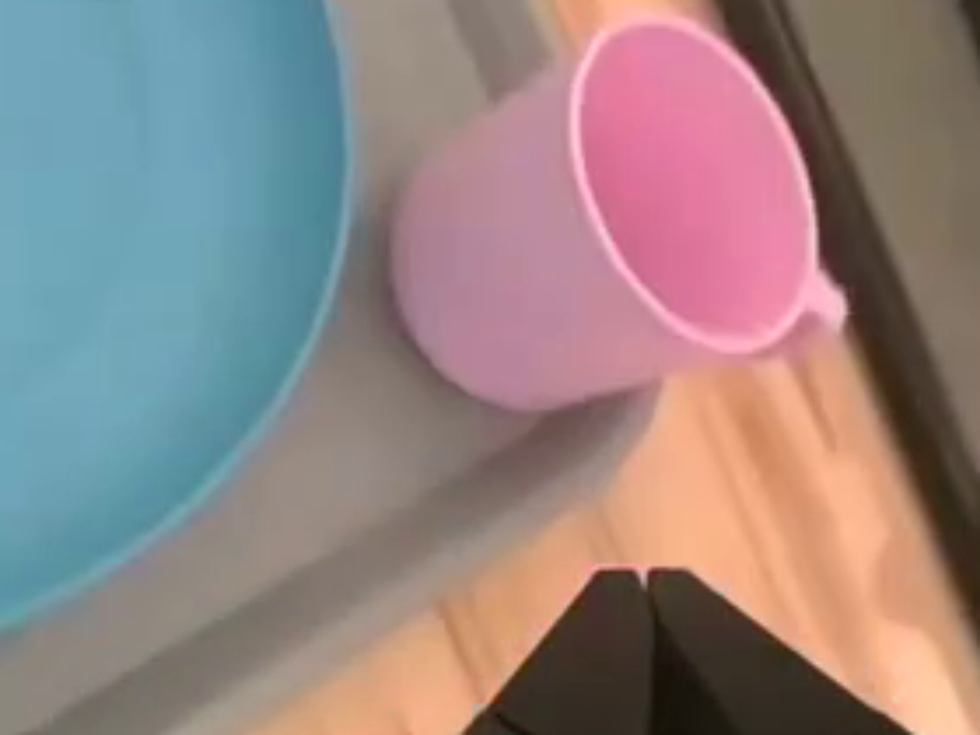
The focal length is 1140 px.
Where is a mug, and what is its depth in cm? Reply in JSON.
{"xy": [603, 239], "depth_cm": 26.0}
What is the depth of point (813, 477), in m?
0.44
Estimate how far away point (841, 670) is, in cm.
42.3
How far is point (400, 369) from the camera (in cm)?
31.8
